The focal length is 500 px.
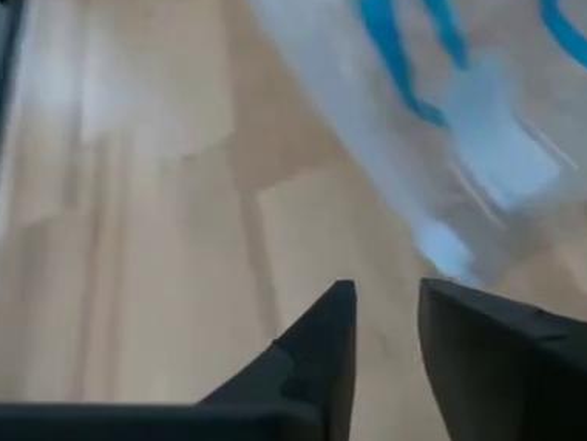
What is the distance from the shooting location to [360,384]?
14.6 cm

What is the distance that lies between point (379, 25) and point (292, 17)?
4.7 cm

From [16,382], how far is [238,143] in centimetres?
12.6

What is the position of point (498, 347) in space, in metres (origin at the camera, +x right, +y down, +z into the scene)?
(0.029, 0.018, 0.069)

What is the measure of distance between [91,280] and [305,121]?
0.353ft

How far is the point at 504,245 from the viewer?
0.147 meters

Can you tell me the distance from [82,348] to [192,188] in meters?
0.074

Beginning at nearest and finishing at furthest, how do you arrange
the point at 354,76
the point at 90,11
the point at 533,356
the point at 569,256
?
the point at 533,356, the point at 569,256, the point at 354,76, the point at 90,11

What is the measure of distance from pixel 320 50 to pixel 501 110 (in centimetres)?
8.8

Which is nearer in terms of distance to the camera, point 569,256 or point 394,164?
point 569,256

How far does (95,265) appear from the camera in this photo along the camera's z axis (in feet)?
0.704

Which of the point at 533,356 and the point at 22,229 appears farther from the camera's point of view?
the point at 22,229

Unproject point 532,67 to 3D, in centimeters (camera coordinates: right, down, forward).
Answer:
(8.6, -5.5, 17.2)

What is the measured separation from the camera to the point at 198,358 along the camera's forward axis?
0.173 metres

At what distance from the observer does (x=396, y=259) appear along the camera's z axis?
16.0cm

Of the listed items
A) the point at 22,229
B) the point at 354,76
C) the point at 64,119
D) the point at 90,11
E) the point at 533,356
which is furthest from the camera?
the point at 90,11

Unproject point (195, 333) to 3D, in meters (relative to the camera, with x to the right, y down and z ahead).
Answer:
(-0.034, 0.039, 0.178)

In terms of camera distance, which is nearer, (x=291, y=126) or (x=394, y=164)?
(x=394, y=164)

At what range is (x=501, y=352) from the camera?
0.221 ft

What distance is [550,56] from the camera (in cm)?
17.0

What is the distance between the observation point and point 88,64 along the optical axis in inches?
11.51

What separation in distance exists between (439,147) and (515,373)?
0.121m

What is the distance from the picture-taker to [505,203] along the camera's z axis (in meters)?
0.153
